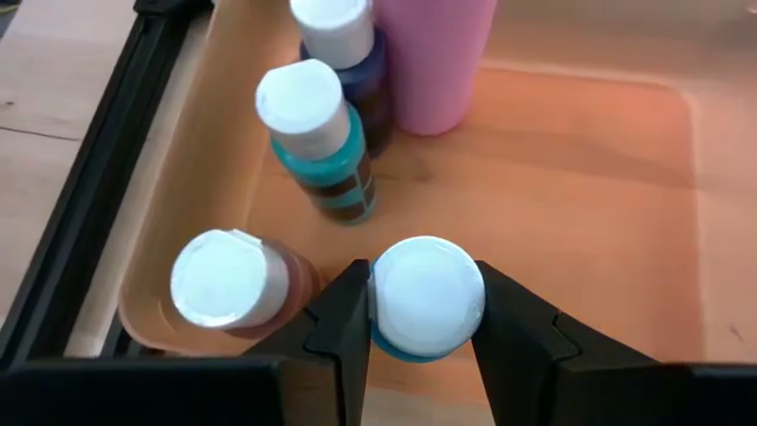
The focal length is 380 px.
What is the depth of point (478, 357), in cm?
8.8
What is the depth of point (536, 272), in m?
0.20
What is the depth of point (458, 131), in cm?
22.0
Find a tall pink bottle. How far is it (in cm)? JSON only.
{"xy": [438, 28], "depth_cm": 13.9}
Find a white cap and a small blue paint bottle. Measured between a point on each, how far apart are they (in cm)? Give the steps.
White cap: pixel (230, 276), depth ~ 10.2 cm
Small blue paint bottle: pixel (311, 120), depth ~ 11.7 cm
Gap in the image plane ~ 4.9 cm
Depth gap = 11.7 - 10.2 = 1.5 cm
Straight-line distance = sqrt(gap in the image plane**2 + depth gap**2) = sqrt(4.9**2 + 1.5**2) = 5.1 cm
